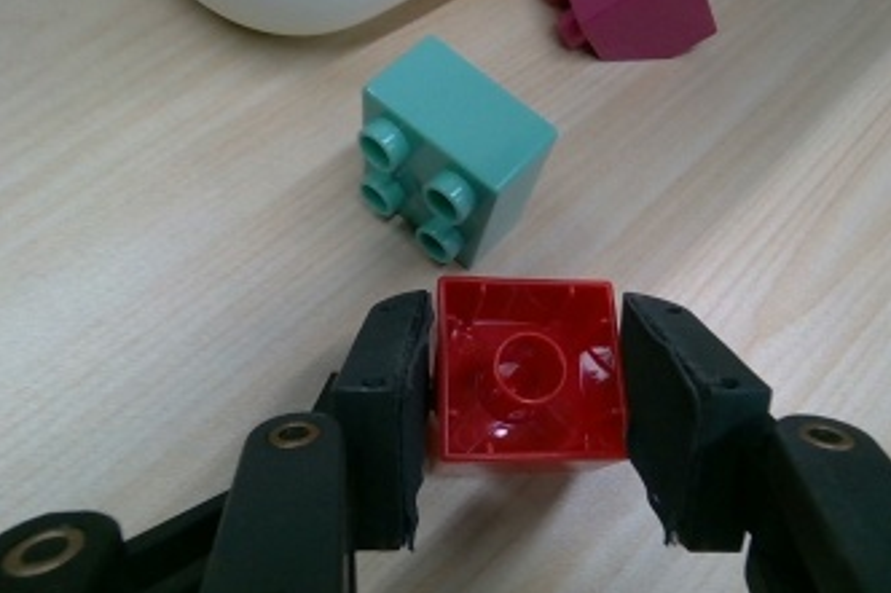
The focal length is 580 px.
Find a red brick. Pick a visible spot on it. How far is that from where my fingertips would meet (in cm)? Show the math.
Where the fingertips would meet: pixel (527, 352), depth ~ 11.4 cm
Red brick: pixel (527, 376), depth ~ 9.0 cm
Forward = object depth - fingertip depth = 9.0 - 11.4 = -2.4 cm
Right of the fingertips ~ -0.2 cm
Down from the fingertips ~ 0.2 cm
Distance = sqrt(forward**2 + right**2 + down**2) = sqrt((-2.4)**2 + (-0.2)**2 + 0.2**2) = 2.4 cm
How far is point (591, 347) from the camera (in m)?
0.092
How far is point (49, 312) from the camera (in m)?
0.111
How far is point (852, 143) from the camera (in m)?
0.162
